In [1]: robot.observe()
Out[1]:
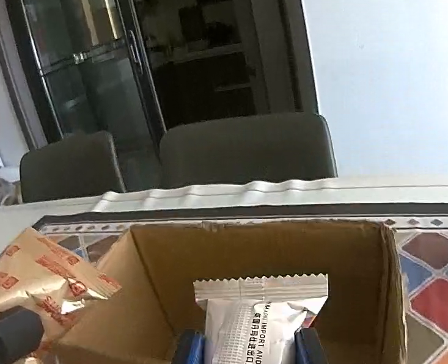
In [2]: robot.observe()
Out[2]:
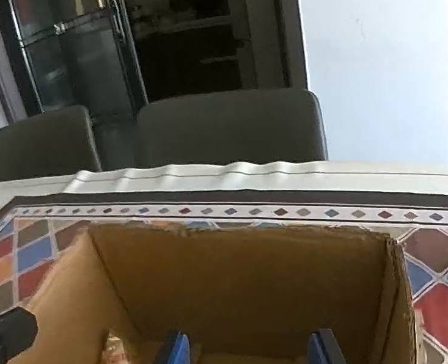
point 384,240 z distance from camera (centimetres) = 21.5
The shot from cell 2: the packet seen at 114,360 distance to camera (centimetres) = 26.8
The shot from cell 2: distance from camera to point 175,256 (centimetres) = 27.1
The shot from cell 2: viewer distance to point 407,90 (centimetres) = 120.2
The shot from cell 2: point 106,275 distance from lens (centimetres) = 30.4
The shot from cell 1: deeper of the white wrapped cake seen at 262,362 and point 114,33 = point 114,33
